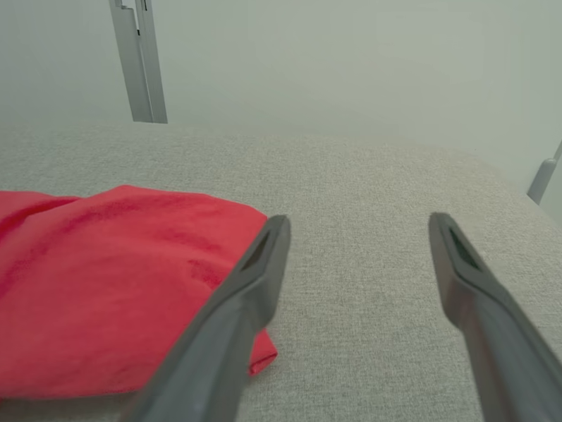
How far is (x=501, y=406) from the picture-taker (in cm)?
5.7

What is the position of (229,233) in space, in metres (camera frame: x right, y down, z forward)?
(-0.033, 0.015, 0.244)

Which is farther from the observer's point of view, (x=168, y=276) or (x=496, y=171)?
(x=496, y=171)

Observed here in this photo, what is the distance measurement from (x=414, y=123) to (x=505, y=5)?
0.969 feet

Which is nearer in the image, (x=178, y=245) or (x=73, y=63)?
(x=178, y=245)

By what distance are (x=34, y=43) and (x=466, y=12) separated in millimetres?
858

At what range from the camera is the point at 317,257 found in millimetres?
284

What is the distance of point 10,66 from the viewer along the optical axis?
0.780 meters

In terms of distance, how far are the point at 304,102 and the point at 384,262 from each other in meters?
0.566

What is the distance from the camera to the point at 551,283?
0.890 feet

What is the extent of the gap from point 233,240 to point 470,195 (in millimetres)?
286

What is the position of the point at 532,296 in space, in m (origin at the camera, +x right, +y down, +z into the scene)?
(0.205, 0.071, 0.259)

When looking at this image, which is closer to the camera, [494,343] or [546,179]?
[494,343]

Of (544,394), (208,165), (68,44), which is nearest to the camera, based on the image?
(544,394)

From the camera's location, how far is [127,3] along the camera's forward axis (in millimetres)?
692

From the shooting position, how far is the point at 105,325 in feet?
0.627

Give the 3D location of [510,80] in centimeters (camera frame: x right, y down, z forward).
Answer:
(51.1, -29.3, 69.7)

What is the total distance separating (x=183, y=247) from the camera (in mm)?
230

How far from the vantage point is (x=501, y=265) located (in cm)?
28.4

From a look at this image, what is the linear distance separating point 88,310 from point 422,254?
238mm

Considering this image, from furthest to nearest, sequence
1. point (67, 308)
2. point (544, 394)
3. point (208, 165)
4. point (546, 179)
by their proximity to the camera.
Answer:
point (546, 179)
point (208, 165)
point (67, 308)
point (544, 394)

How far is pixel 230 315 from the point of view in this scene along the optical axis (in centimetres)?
7.7

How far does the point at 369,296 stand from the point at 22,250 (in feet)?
0.719
